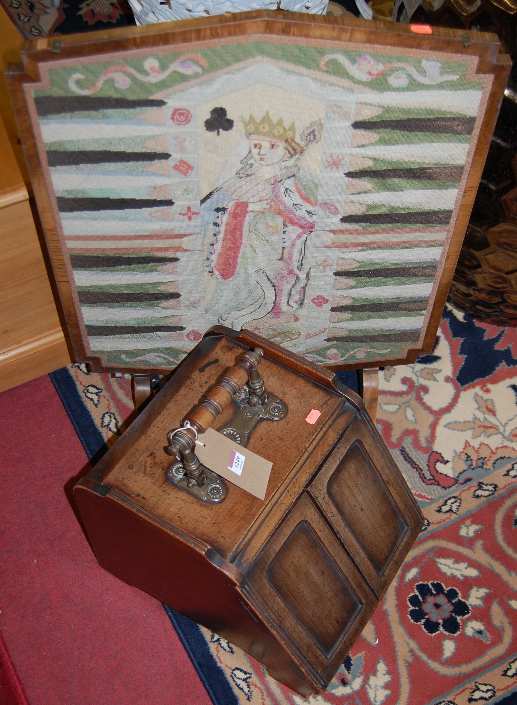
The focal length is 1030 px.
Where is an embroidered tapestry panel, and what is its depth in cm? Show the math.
Pixel: (258, 192)
Endpoints: (54, 206), (462, 182)
Apparent span = sqrt((462 - 54)**2 + (206 - 182)**2) = 409 px
Real span ~ 51.6 cm
Distance = focal length * real span / apparent span = 1030 * 51.6 / 409 = 129.9 cm
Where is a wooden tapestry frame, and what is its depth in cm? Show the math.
Pixel: (343, 74)
Endpoints: (25, 148), (484, 162)
Apparent span = sqrt((484 - 25)**2 + (162 - 148)**2) = 459 px
Real span ~ 53.8 cm
Distance = focal length * real span / apparent span = 1030 * 53.8 / 459 = 120.7 cm
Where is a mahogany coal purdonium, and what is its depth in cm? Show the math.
Pixel: (243, 538)
Endpoints: (161, 391), (359, 634)
Apparent span = sqrt((359 - 161)**2 + (634 - 391)**2) = 313 px
Real span ~ 40.9 cm
Distance = focal length * real span / apparent span = 1030 * 40.9 / 313 = 134.6 cm
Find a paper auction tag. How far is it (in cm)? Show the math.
Pixel: (234, 462)
Endpoints: (197, 438), (267, 485)
Apparent span = sqrt((267 - 197)**2 + (485 - 438)**2) = 84 px
Real span ~ 10.4 cm
Distance = focal length * real span / apparent span = 1030 * 10.4 / 84 = 127.5 cm
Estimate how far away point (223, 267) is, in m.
1.38
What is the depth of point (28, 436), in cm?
168.5
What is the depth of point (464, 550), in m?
1.59
